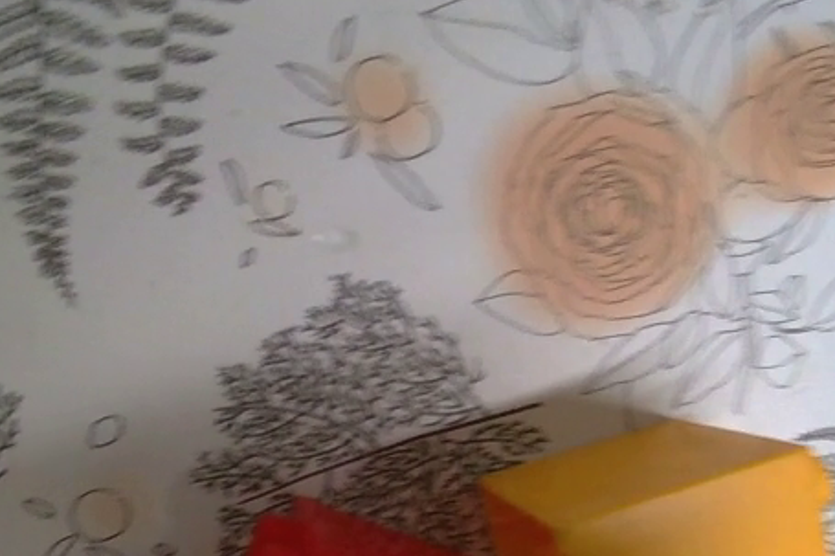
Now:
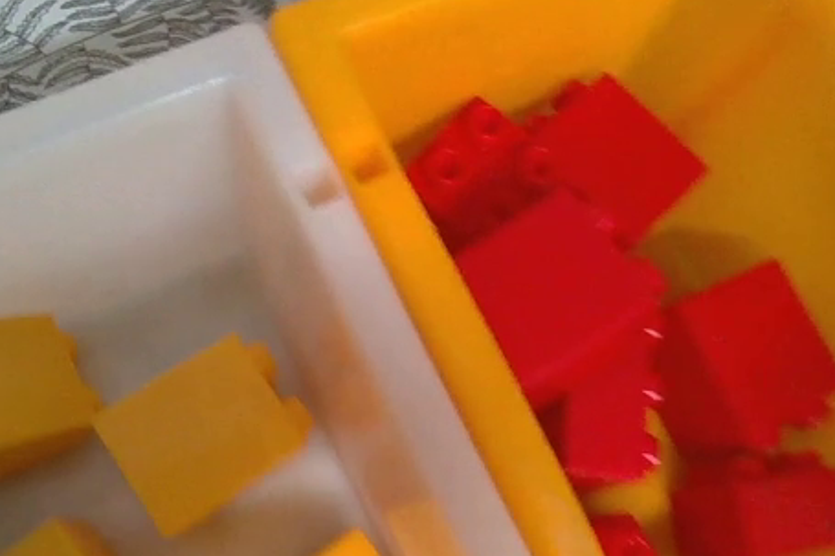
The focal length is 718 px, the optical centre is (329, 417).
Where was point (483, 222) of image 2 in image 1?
out of view
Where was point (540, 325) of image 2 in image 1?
out of view
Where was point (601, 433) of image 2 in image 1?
out of view
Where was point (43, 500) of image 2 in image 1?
out of view
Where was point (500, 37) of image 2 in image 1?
out of view
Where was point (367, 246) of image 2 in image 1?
out of view
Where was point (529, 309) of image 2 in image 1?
out of view
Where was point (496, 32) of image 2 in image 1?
out of view
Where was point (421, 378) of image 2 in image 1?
out of view
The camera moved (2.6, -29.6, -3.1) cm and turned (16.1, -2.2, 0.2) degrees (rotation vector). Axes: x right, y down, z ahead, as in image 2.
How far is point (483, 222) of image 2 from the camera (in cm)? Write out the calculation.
Same point in image 1: out of view, so can't triangulate
Estimated depth ≈ 16.8 cm
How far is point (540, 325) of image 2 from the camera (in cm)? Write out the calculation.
Same point in image 1: out of view, so can't triangulate
Estimated depth ≈ 14.3 cm
